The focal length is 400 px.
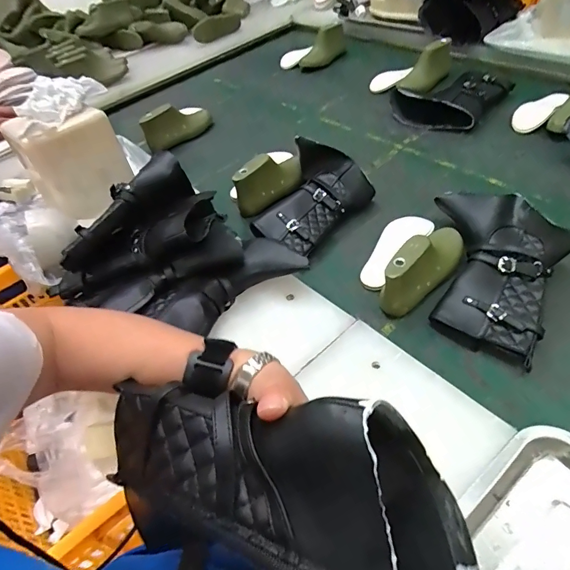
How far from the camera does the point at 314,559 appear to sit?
18.2 centimetres

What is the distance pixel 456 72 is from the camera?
1.015 meters

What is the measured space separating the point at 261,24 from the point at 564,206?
46.52 inches

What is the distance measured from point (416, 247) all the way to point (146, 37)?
111.1 cm

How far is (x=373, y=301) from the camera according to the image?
0.590 meters

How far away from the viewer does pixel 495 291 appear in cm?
52.6

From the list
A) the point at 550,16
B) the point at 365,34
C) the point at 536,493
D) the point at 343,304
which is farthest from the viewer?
the point at 365,34

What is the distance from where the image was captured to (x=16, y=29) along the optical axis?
115.9 centimetres

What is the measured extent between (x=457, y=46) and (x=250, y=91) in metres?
0.548

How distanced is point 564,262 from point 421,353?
0.887 ft

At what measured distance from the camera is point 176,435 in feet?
0.842

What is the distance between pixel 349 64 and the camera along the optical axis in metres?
1.154

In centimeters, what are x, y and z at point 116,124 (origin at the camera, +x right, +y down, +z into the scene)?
(-46.1, -44.1, 110.1)

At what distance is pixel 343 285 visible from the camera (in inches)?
24.08

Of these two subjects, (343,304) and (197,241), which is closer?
(197,241)

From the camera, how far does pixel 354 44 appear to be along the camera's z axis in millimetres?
1175

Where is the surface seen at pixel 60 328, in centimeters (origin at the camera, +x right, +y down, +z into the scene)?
(-17.9, 3.5, 32.1)

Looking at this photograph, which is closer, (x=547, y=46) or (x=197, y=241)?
(x=197, y=241)

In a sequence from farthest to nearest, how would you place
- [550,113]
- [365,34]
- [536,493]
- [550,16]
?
[365,34] > [550,16] > [550,113] > [536,493]

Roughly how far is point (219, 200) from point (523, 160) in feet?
1.880

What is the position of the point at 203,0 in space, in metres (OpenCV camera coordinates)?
(-0.270, -0.940, 1.329)

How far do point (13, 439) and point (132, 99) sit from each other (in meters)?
0.852

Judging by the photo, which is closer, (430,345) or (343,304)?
(430,345)
